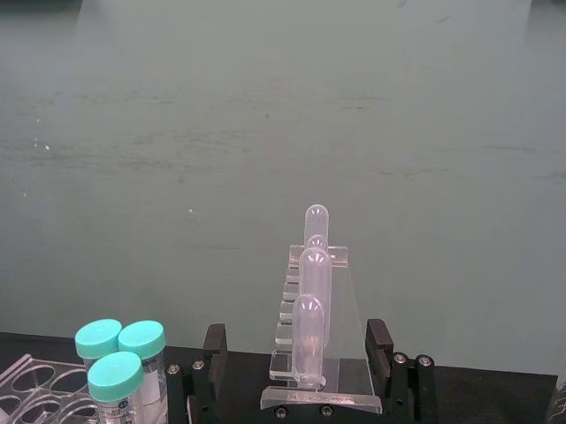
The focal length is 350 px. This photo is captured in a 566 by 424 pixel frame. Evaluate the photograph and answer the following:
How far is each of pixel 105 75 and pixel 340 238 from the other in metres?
0.580

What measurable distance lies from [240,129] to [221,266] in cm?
31.4

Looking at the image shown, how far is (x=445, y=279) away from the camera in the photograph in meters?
0.740

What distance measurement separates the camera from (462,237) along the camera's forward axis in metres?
0.701

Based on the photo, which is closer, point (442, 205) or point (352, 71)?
point (352, 71)

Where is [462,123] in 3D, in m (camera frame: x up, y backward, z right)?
(0.164, -0.631, 0.329)

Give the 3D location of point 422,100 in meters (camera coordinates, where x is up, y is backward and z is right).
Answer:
(0.205, -0.629, 0.255)

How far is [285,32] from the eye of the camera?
0.624 metres

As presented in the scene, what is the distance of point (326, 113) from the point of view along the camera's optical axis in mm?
658

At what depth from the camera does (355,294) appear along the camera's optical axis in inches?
30.96

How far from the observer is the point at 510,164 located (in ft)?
2.102

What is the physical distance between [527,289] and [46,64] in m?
1.091

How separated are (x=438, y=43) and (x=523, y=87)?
0.169 m

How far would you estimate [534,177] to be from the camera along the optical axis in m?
0.642

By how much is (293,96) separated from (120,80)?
34.7 cm

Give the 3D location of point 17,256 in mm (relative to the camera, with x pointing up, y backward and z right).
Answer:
(-107, -849, -651)

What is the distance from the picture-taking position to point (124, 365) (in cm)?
23.7

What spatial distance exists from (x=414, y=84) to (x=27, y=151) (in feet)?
2.676

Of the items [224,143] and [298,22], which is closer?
[298,22]

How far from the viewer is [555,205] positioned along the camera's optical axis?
2.139ft
